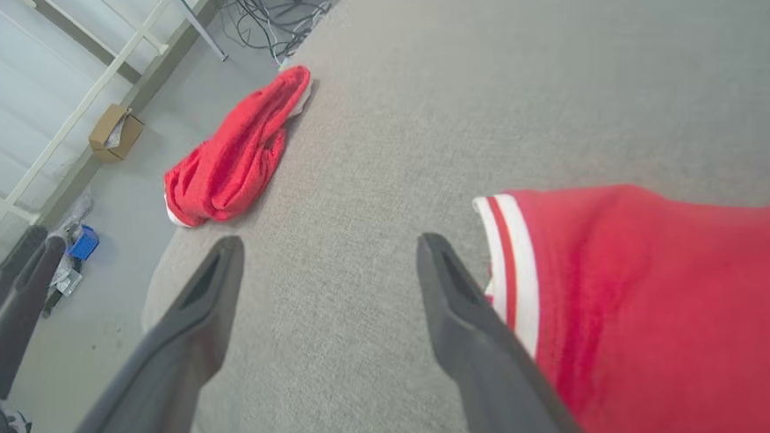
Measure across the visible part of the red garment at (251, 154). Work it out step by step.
Real span ≈ 6.2 cm
Edges: (222, 123), (271, 175)
Span in pixels = √((271 - 222)² + (175 - 123)²) = 71 px
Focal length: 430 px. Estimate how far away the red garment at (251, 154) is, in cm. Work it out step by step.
Depth = focal length × real span / span in pixels = 430 × 6.2 / 71 = 37.5 cm
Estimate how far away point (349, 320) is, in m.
0.238
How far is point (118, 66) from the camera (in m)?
2.520
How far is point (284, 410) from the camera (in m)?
0.246
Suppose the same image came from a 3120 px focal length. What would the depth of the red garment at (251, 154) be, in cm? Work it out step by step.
Depth = focal length × real span / span in pixels = 3120 × 6.2 / 71 = 272.5 cm
